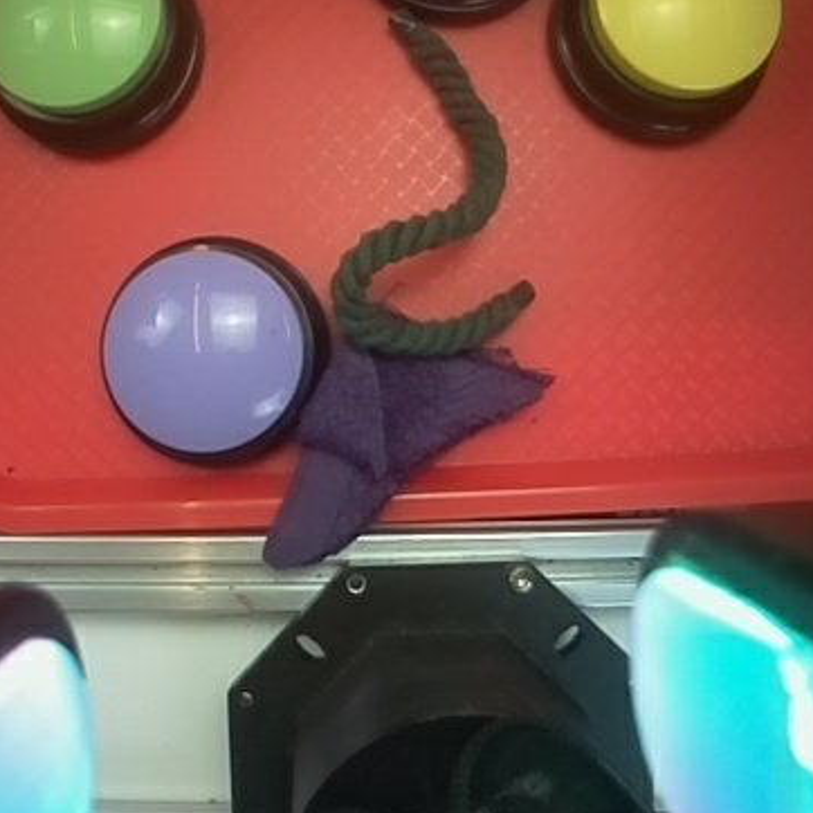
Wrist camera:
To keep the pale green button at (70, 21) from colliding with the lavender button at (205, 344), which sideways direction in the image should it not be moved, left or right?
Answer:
right
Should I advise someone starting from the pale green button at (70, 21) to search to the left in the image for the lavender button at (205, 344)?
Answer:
no
